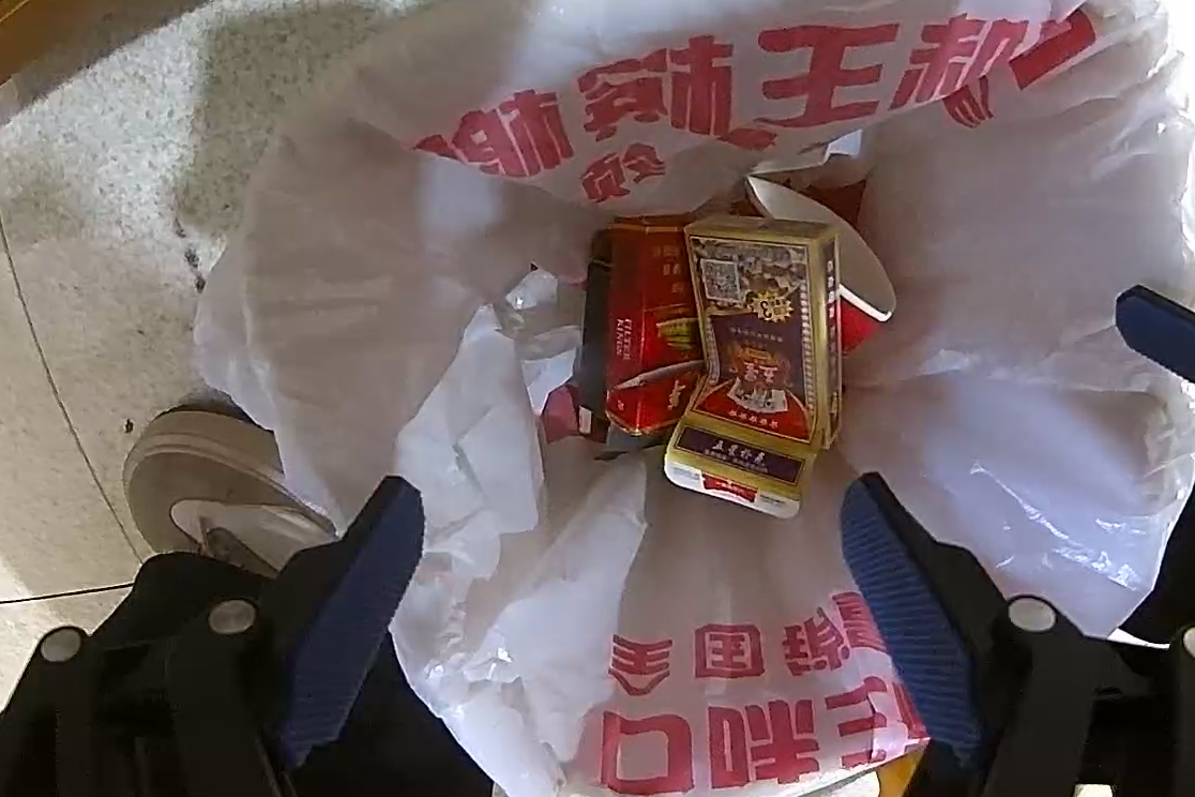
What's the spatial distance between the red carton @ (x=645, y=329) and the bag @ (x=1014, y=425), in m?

0.147

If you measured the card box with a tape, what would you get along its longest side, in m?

0.111

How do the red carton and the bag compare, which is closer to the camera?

bag

